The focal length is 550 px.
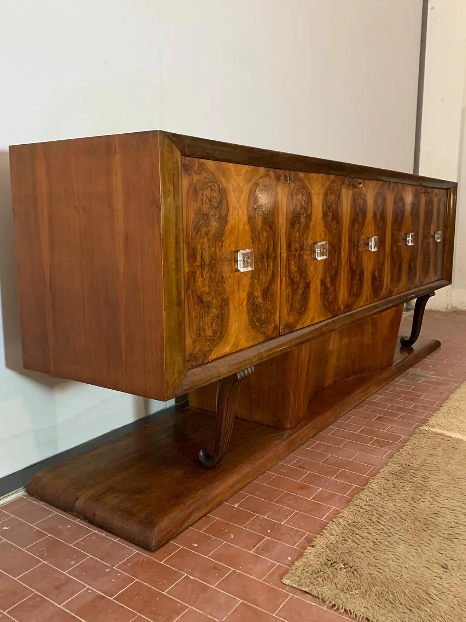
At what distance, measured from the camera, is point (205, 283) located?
1341mm

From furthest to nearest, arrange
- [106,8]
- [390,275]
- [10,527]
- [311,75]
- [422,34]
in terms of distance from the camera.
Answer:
[422,34]
[311,75]
[390,275]
[106,8]
[10,527]

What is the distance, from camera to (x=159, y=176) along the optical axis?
3.80 feet

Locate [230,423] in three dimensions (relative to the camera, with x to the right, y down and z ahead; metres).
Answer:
(-0.01, 0.33, 1.64)

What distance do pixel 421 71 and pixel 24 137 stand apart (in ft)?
12.3

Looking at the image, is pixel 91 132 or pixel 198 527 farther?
pixel 91 132

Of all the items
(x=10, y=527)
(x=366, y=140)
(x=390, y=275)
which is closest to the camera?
(x=10, y=527)

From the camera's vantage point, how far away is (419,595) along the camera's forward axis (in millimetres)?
1162

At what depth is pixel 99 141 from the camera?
49.1 inches

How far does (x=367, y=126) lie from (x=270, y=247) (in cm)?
230

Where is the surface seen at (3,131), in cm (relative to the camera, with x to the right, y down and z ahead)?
(-61, -48, 147)

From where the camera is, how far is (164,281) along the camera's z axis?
1195 mm

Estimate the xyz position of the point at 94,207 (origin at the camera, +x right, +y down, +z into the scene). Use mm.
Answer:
(-323, -242, 1284)

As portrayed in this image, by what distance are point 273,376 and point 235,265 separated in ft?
1.98

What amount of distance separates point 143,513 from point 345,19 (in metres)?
2.90

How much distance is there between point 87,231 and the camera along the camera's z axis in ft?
4.30

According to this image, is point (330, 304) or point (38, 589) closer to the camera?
point (38, 589)

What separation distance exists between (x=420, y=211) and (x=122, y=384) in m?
1.84

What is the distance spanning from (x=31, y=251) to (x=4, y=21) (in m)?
0.61

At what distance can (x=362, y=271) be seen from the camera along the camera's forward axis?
211 cm

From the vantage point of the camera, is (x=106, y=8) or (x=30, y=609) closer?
(x=30, y=609)

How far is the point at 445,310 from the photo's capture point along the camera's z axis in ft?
14.8

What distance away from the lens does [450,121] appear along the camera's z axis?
4320mm
